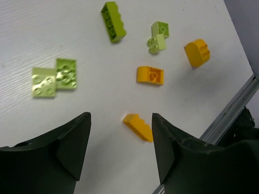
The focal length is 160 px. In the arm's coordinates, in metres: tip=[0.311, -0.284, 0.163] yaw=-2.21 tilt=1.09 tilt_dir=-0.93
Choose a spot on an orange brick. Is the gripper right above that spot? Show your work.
Orange brick: pixel (138, 127)
Where the gripper would land: (84, 117)
Offset right in the image ≈ 0.093 m
Offset up in the image ≈ -0.017 m
Image right, in the arm's axes = (cos(yaw), sin(yaw)) = (cos(-2.21), sin(-2.21)) = (-0.597, -0.803)
Image up, in the arm's axes = (-sin(yaw), cos(yaw)) = (0.803, -0.597)
Move = offset right · image right + offset up · image up = 0.093 · (-0.597, -0.803) + (-0.017) · (0.803, -0.597) = (-0.069, -0.065) m
Goal = tip + move = (0.311, -0.284) + (-0.069, -0.065) = (0.242, -0.349) m
Length of the move = √((-0.069)² + (-0.065)²) = 0.095 m
Lined up (within 0.02 m)? 0.095 ≥ 0.02, so no
